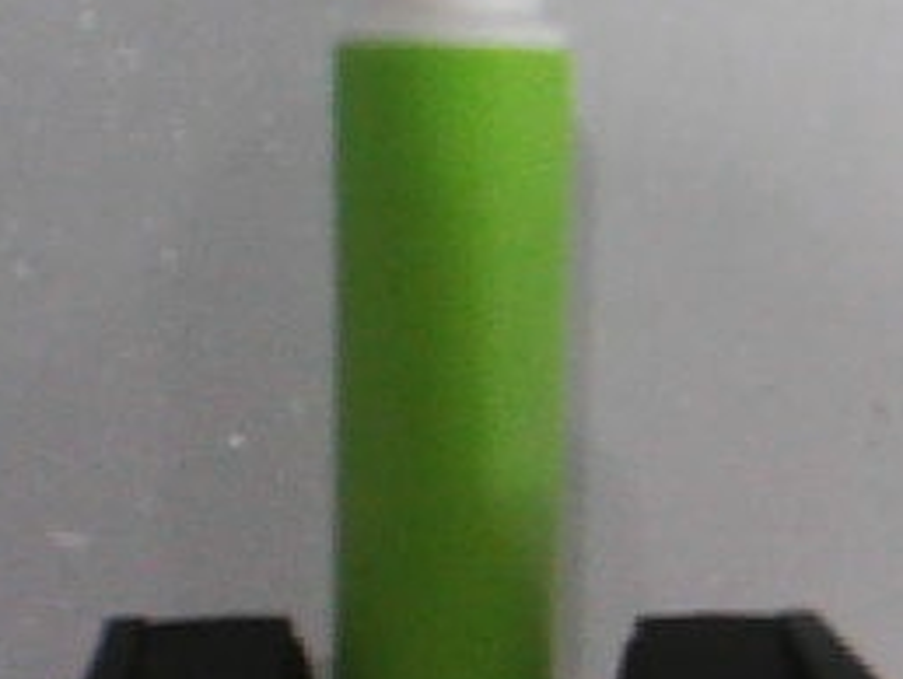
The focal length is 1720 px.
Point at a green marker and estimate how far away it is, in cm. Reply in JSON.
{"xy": [456, 435], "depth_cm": 10.2}
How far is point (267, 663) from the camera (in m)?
0.102
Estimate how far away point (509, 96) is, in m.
0.099
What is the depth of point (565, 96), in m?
0.102
